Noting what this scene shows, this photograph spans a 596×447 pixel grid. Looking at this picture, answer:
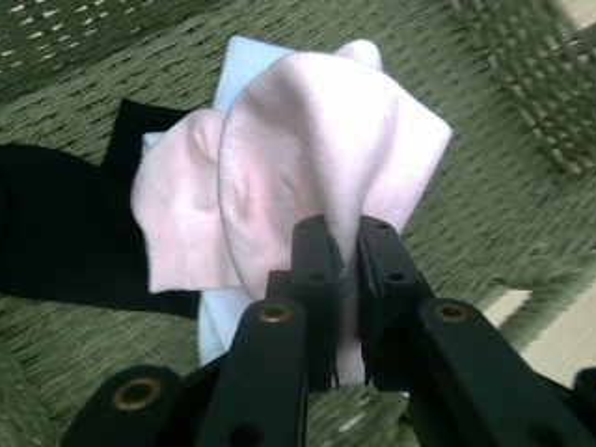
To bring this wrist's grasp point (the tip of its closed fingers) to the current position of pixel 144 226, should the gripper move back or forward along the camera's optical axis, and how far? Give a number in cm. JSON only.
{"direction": "forward", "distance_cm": 9.1}

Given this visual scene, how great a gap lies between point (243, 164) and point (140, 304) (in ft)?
0.439

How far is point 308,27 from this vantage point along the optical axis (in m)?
0.282

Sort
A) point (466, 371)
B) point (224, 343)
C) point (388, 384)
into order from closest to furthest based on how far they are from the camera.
point (466, 371) < point (388, 384) < point (224, 343)

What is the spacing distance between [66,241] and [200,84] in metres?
0.123

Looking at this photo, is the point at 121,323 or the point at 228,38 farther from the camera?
the point at 228,38

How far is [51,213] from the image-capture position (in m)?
0.215

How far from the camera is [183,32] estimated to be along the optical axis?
260 millimetres

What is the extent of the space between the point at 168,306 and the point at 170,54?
0.512 ft

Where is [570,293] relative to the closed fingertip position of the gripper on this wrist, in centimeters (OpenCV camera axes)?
(10.1, 2.1, 5.0)

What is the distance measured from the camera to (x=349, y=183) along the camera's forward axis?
100mm

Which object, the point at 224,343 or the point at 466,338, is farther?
the point at 224,343

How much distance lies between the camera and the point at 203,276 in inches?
8.21

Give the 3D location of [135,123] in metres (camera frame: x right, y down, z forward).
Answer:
(-0.095, -0.058, 0.235)

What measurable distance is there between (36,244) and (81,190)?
0.037m

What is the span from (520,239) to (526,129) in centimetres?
10.8

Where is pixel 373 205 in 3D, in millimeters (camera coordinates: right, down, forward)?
(23, -5, 123)

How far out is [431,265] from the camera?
27.6 centimetres

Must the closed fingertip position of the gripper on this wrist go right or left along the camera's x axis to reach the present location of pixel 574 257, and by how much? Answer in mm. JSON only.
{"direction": "right", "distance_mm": 116}

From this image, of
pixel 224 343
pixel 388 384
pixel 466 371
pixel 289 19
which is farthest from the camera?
pixel 289 19

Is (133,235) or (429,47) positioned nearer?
(133,235)

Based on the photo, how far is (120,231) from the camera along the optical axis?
8.53 inches

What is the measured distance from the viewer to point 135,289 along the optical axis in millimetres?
225

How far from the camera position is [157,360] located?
227 millimetres

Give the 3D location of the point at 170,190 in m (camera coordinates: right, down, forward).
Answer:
(-0.067, -0.017, 0.212)

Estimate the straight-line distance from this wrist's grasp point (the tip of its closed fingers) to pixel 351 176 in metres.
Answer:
0.024

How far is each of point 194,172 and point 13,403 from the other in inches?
5.32
